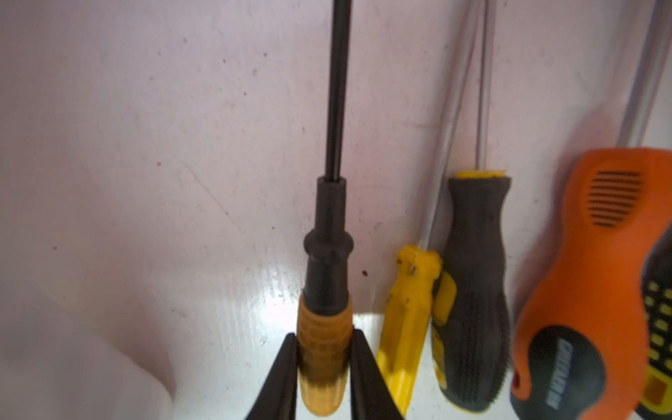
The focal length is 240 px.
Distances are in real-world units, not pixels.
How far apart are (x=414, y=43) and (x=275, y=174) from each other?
6.5 centimetres

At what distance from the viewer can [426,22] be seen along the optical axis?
78mm

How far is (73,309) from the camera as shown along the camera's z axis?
0.115 m

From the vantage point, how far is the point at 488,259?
0.079 m

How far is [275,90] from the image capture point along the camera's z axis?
0.086 m

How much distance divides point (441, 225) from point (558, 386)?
0.062 m

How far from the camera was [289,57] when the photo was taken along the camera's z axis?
8.3cm

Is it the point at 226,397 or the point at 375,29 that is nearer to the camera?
the point at 375,29

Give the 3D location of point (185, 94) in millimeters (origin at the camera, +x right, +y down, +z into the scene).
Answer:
(-54, -40, 89)

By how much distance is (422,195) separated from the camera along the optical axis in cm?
9.2

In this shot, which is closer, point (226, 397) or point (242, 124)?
point (242, 124)

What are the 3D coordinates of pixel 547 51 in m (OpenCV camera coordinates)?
(0.072, -0.049, 0.078)

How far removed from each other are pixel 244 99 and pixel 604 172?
0.398ft

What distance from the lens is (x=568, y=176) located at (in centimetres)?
8.6

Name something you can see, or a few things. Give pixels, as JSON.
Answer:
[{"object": "black-shafted screwdriver", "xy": [326, 290]}]

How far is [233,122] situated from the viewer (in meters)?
0.090

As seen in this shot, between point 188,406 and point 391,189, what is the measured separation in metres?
0.150
